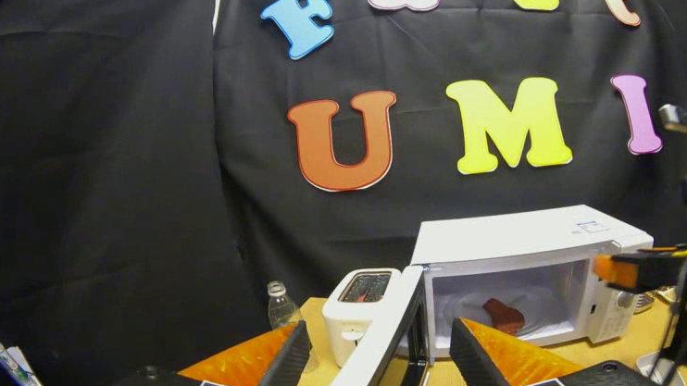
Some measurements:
How far does point (149, 319) lie from the point of view of this shot (mm)? A rough figure will do. Just the number.
Answer: 592
From the camera, how far is point (256, 370) (mm)? A rough figure will do. Just the number.
Answer: 95
How far back is point (249, 124) relative to point (515, 99), as seen by the camera (mm)? A rough figure will do. Just the number.
Answer: 140
Point (179, 375) is it farther from camera than point (537, 224)?
Answer: no
Tell me the distance between the camera and point (196, 302). In mm, please. A rough figure will do. Just the number.
Answer: 710
